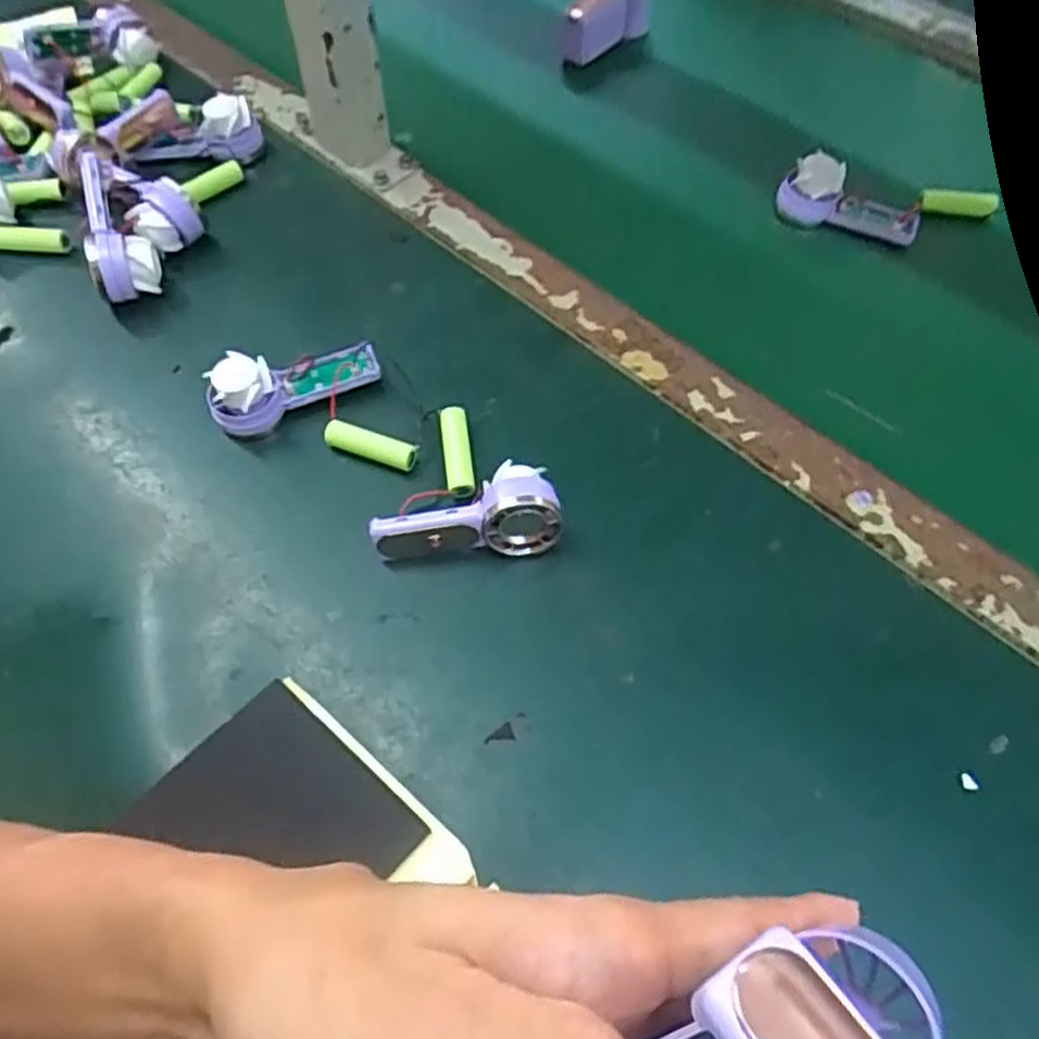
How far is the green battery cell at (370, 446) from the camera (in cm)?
43.7
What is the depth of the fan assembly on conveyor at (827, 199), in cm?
53.7
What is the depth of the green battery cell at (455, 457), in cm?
43.2
